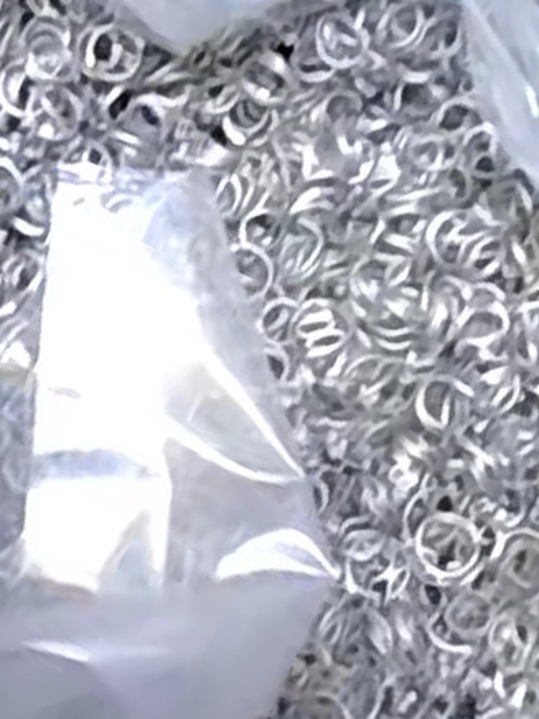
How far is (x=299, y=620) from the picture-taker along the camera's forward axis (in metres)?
0.421

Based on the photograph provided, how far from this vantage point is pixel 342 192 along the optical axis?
440 mm

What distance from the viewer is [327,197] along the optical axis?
0.437m

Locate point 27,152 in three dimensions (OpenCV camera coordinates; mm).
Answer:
(-89, -76, 435)

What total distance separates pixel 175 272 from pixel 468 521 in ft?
0.448

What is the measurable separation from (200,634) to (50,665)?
0.051 m

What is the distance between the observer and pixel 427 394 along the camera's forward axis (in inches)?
17.24

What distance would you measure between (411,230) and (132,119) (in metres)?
0.112

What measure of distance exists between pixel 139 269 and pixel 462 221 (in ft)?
0.387

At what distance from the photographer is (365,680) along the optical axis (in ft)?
1.362

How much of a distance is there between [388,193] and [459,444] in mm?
94

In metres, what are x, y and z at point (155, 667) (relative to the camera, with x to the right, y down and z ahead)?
(-0.038, 0.101, 0.416)

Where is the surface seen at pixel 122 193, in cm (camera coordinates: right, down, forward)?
(-5.3, -6.0, 43.2)

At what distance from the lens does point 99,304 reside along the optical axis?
42.5 centimetres

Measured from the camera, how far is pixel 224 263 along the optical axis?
16.94 inches

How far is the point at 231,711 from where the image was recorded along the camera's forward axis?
0.413 m

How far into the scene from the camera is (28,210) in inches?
17.20

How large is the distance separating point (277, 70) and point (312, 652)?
207mm
